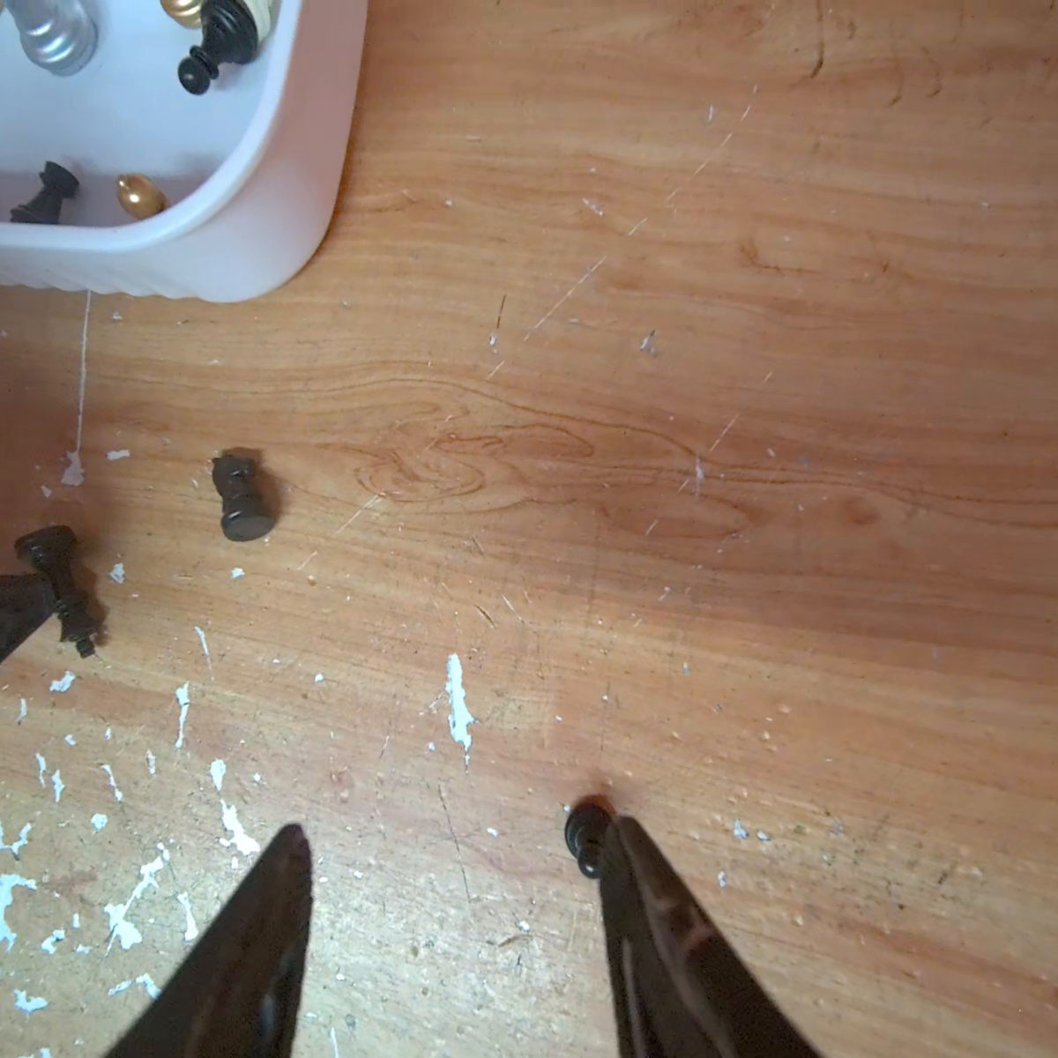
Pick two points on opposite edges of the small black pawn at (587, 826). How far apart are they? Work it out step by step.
True span: about 2.0 cm
Edge pixels: (579, 867), (593, 797)
Apparent span = sqrt((593 - 579)^2 + (867 - 797)^2) = 71 px
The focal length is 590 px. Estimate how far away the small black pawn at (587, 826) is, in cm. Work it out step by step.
Distance from the camera = focal length * true span / apparent span = 590 * 2.0 / 71 = 16.6 cm
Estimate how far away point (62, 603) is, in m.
0.221
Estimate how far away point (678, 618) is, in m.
0.187
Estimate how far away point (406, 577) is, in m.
0.206
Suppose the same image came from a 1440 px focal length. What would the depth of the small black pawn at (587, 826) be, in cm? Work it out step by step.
Distance from the camera = focal length * true span / apparent span = 1440 * 2.0 / 71 = 40.6 cm
